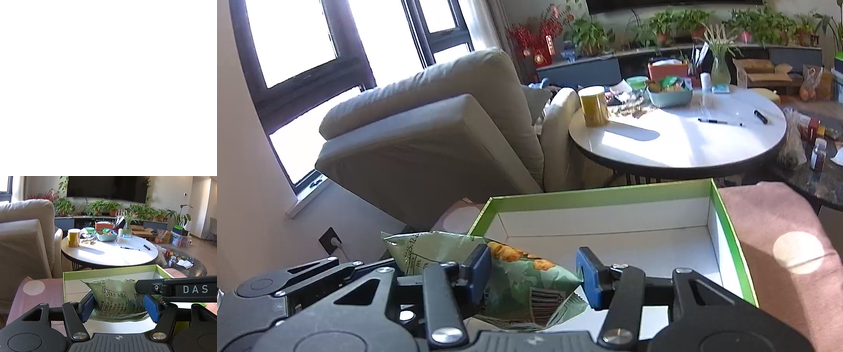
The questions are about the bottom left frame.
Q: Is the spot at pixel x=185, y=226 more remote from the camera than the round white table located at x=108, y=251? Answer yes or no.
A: yes
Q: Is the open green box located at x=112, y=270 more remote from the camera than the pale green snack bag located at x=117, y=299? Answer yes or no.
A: yes
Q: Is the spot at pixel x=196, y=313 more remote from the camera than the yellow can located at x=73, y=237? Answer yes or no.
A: no
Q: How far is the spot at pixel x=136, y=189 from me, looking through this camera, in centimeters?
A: Approximately 239.5 centimeters.
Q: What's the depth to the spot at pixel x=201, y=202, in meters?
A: Roughly 3.212 meters from the viewpoint.
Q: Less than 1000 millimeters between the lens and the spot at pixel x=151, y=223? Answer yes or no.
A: no
